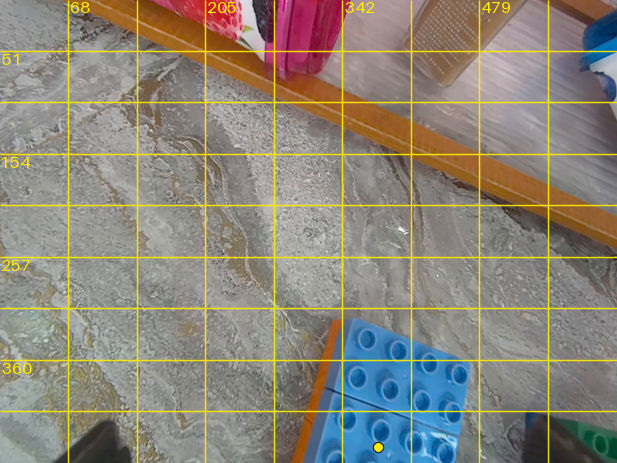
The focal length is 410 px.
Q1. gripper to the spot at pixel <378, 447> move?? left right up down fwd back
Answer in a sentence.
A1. That's 0.9 in right, 3.2 in down and 2.1 in forward.

